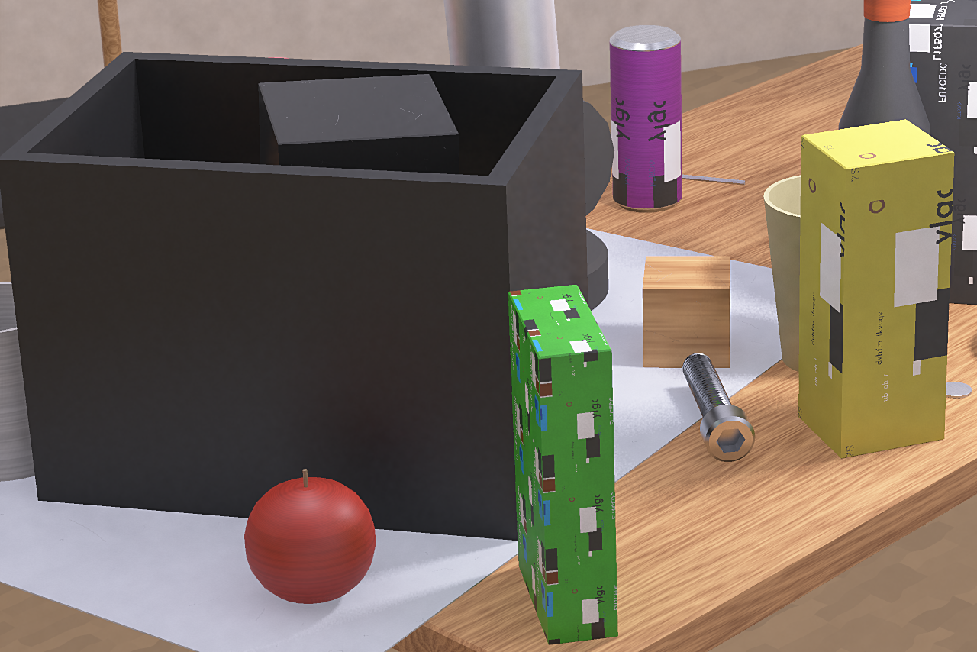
Compute the norm of the vector from the box at column 564, row 463 to the spot at column 661, row 342.
1. 0.2 meters 2. 0.4 meters 3. 0.6 meters
-> 2
Which is farther from the spot the photo was taken from, the box at column 564, row 463 or the coin at column 957, row 390?
1. the coin 2. the box
-> 1
distance from camera to the spot at column 661, row 342?
1. 3.7 meters 2. 0.8 meters 3. 8.1 meters 4. 1.7 meters
-> 4
How far are the bolt at column 717, row 411 and the coin at column 957, row 390 from each other?
1. 0.2 meters 2. 0.4 meters
-> 1
